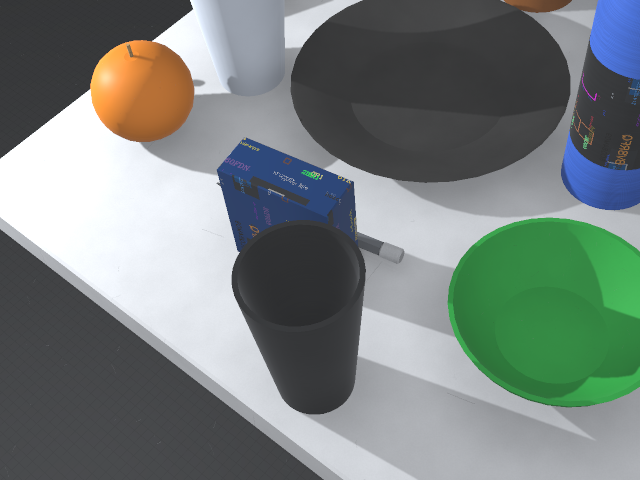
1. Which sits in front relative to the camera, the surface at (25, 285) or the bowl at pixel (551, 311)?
bowl at pixel (551, 311)
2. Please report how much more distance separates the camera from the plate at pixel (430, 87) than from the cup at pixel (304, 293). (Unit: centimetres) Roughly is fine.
16
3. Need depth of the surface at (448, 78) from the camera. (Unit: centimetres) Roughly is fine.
65
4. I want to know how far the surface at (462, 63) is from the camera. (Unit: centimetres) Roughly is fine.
66
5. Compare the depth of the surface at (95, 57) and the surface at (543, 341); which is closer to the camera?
surface at (543, 341)
